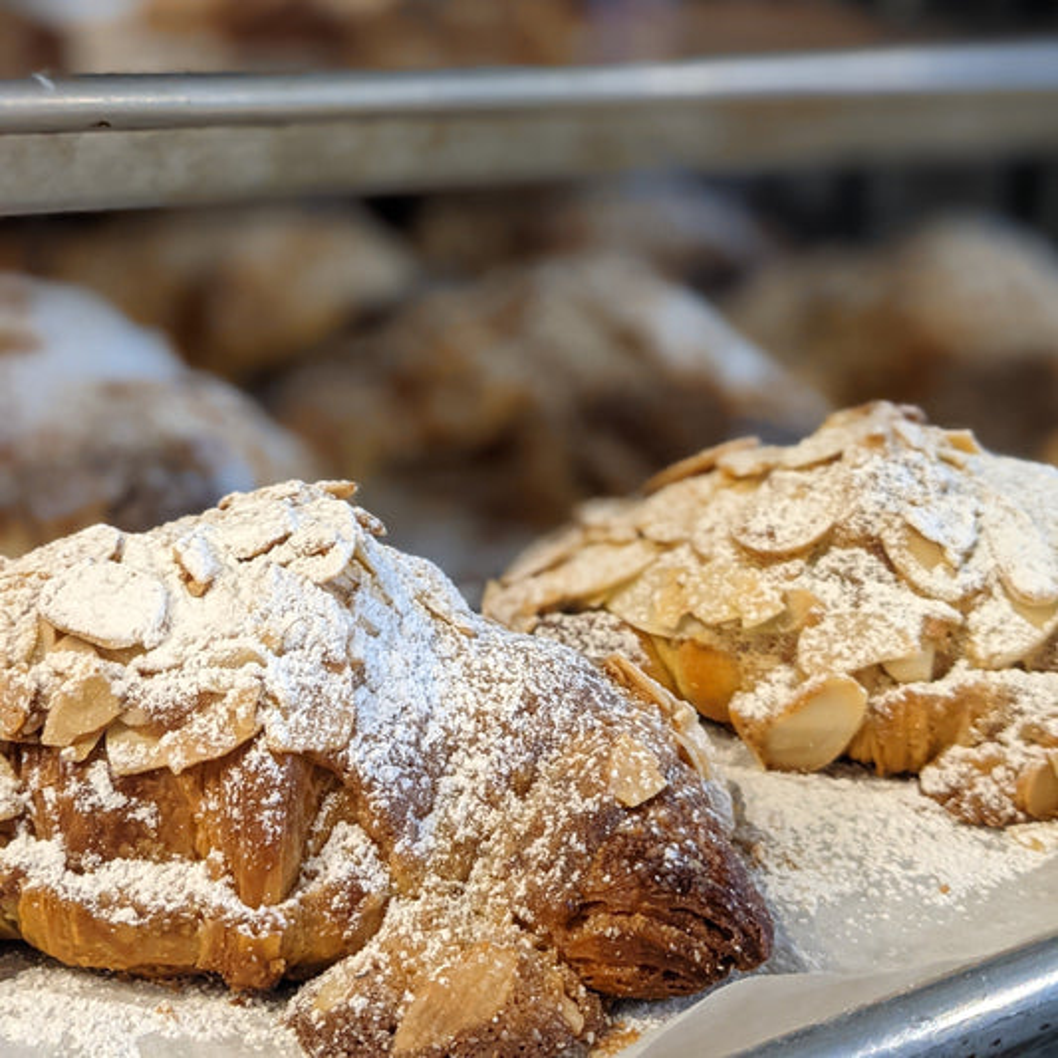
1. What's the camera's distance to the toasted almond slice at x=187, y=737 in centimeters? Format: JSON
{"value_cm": 25.1}
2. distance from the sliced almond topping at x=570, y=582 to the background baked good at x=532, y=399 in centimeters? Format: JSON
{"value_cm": 15.6}
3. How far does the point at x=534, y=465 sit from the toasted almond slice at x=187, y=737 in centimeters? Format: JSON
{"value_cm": 20.3}
